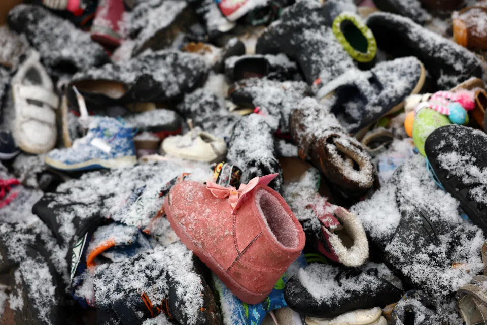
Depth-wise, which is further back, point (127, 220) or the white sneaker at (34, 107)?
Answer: white sneaker at (34, 107)
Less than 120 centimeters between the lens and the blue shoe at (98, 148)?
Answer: Yes.
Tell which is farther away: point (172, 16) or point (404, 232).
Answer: point (172, 16)
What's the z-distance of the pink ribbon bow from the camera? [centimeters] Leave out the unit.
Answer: 49
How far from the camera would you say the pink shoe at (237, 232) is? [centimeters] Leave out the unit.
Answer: 47
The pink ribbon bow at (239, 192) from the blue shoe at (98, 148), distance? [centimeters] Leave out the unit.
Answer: 27
